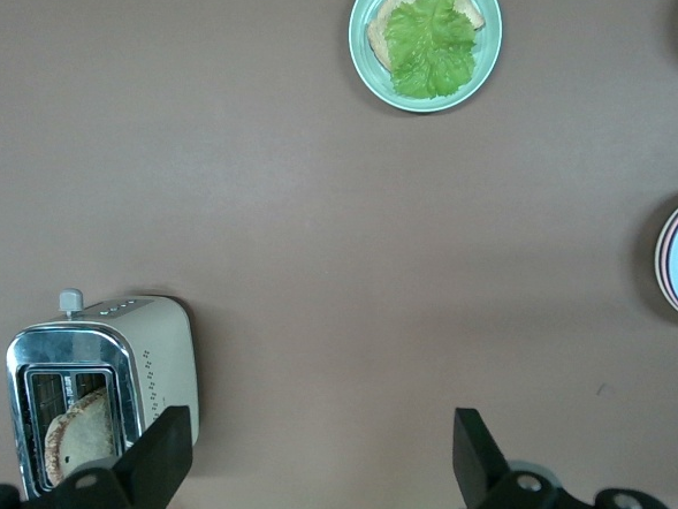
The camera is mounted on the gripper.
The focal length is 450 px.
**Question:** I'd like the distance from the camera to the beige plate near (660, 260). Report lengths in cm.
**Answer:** 59.3 centimeters.

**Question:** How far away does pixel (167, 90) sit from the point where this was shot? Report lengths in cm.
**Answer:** 64.0 centimeters.

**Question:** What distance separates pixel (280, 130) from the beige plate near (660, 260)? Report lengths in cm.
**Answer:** 55.4 centimeters.

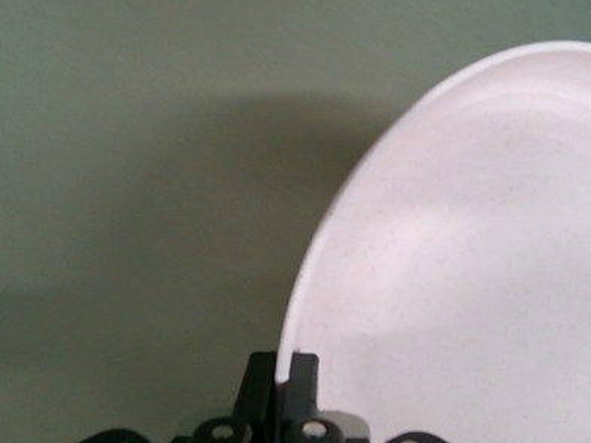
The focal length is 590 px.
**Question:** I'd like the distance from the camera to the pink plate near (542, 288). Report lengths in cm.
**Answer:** 18.8 centimeters.

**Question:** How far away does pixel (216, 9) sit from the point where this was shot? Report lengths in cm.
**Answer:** 27.1 centimeters.

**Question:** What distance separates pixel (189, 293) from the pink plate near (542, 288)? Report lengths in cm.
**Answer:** 17.4 centimeters.

